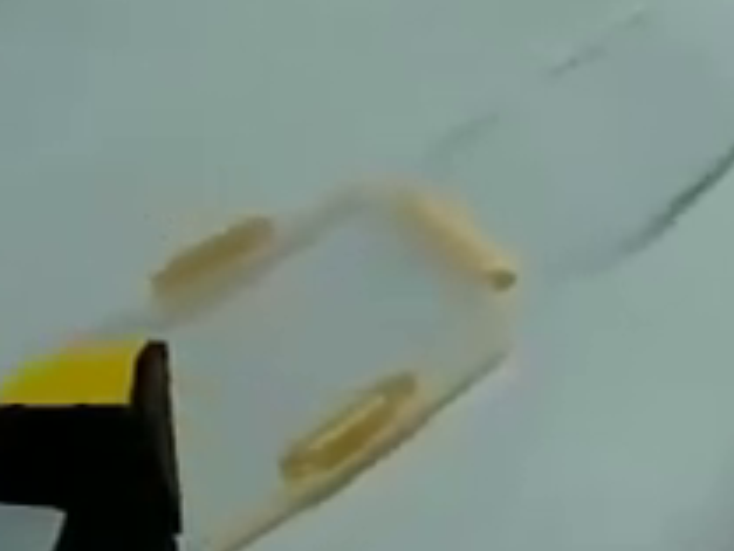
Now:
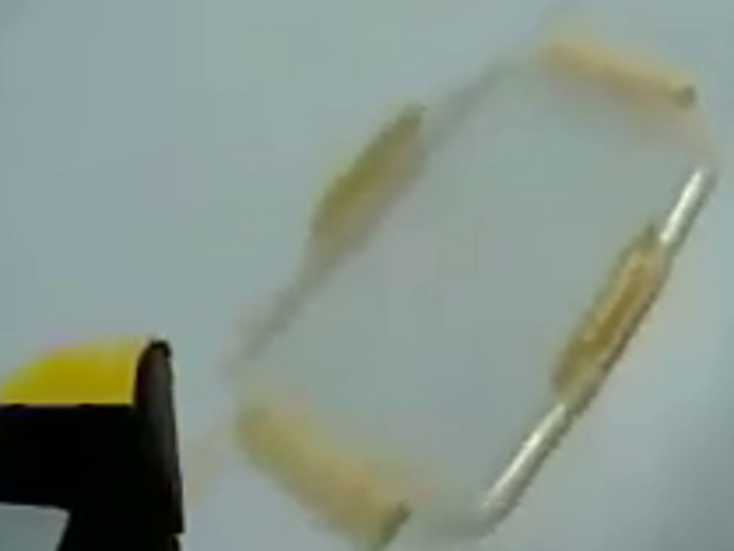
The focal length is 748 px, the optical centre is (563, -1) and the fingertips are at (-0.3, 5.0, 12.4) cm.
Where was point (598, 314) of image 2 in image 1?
[327, 433]
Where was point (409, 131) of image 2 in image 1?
[261, 233]
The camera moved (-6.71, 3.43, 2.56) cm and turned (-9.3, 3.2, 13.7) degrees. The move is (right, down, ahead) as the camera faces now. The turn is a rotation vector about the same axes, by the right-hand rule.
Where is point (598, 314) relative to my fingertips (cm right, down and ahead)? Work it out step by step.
Same point in image 1: (327, 433)
Lens distortion: too large to triangulate
Estimated depth ≈ 20.1 cm
Right of the camera ≈ 1.0 cm
Down from the camera ≈ 9.0 cm
From the fingertips = (right, down, depth) − fingertips = (1.0, 9.0, 20.1) − (-0.3, 5.0, 12.4) = (1.3, 4.0, 7.7) cm
Between the fingers? no
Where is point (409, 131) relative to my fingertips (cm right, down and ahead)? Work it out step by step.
Same point in image 1: (261, 233)
Lens distortion: too large to triangulate
Estimated depth ≈ 26.9 cm
Right of the camera ≈ -5.7 cm
Down from the camera ≈ 4.9 cm
From the fingertips = (right, down, depth) − fingertips = (-5.7, 4.9, 26.9) − (-0.3, 5.0, 12.4) = (-5.4, -0.1, 14.5) cm
Between the fingers? no
